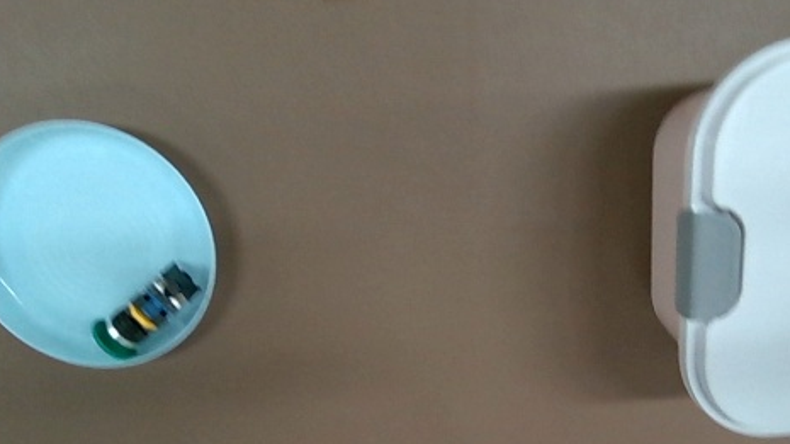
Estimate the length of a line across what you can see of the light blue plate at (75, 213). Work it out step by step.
True span ~ 18.3 cm
Edges: (85, 123), (85, 364)
Span in pixels = 364 - 123 = 241 px
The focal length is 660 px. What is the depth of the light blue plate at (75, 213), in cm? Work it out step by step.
Distance = focal length * true span / span in pixels = 660 * 18.3 / 241 = 50.1 cm
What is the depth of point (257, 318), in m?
0.53
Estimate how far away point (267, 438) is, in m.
0.56
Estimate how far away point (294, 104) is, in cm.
48.3
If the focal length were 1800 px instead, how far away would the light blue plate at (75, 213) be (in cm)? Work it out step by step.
Distance = focal length * true span / span in pixels = 1800 * 18.3 / 241 = 136.7 cm
